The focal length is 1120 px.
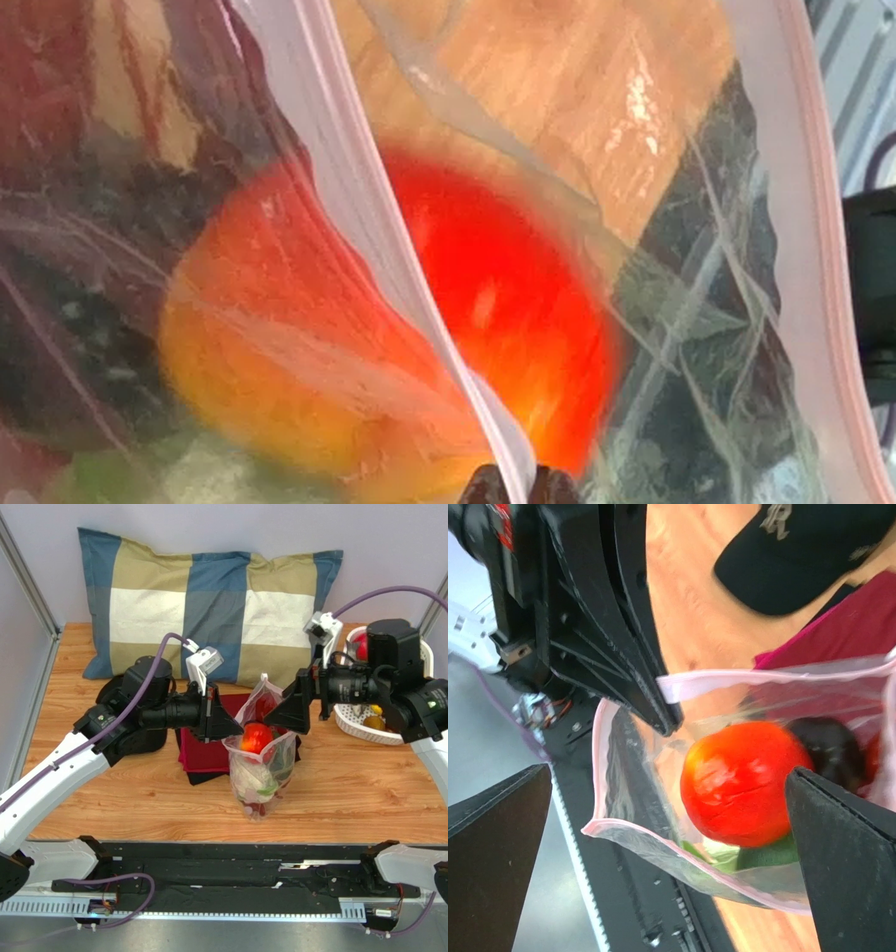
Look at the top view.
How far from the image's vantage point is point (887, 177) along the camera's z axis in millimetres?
701

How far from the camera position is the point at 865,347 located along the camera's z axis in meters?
0.470

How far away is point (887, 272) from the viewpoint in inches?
18.41

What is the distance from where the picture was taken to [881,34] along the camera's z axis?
746 millimetres
